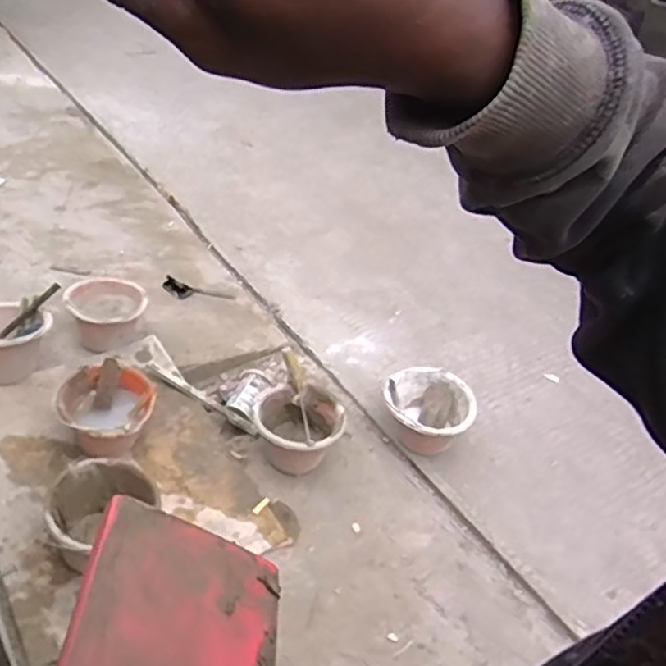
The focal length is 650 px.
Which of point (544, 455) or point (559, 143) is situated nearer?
point (559, 143)

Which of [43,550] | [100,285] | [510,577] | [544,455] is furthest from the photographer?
[100,285]

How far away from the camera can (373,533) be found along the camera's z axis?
159.7 cm

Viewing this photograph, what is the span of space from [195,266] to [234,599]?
2.009 meters

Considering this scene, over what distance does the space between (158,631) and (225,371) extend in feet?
5.526

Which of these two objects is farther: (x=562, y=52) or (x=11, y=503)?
(x=11, y=503)

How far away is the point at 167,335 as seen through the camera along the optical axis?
194.7 centimetres

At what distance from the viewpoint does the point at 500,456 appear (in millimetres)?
1787

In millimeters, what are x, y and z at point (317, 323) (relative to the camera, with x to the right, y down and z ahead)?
(-50, -34, 2043)

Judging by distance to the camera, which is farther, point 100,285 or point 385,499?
point 100,285

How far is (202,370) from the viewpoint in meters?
1.906

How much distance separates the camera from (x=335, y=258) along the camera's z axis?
2.262 m

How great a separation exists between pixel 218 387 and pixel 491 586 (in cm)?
89.2

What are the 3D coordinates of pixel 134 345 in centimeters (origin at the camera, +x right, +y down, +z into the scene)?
(-56.7, 3.3, 183.7)

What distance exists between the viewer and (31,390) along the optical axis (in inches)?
66.33

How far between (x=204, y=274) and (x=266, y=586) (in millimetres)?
1976

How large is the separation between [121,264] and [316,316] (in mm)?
721

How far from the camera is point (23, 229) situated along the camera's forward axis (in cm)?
226.3

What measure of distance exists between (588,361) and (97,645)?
290mm

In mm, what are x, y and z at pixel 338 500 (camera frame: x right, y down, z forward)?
(11, 410, 1653)

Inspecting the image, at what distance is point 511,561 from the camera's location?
1576 mm

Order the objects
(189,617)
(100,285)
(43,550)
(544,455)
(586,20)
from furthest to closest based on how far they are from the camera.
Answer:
(100,285) > (544,455) > (43,550) > (189,617) > (586,20)

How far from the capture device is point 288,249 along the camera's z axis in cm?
229.3
